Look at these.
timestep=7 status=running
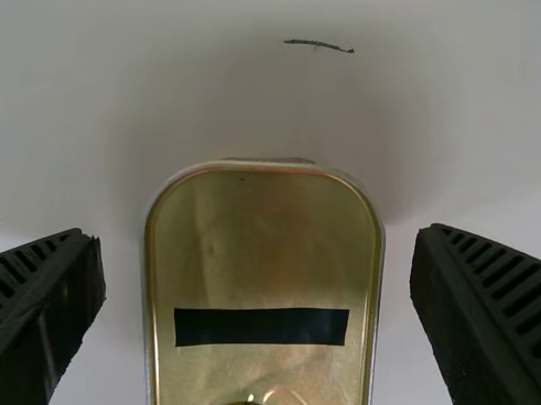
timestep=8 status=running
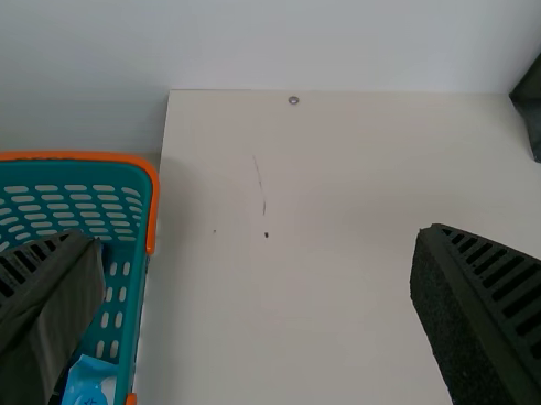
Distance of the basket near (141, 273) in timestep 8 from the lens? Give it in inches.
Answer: approx. 15.7 inches
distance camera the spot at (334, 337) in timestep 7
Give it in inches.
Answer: approx. 4.2 inches
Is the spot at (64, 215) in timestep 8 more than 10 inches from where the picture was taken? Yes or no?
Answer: yes
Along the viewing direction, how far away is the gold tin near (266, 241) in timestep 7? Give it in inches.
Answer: approx. 4.0 inches
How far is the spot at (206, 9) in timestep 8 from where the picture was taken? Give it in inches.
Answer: approx. 19.4 inches
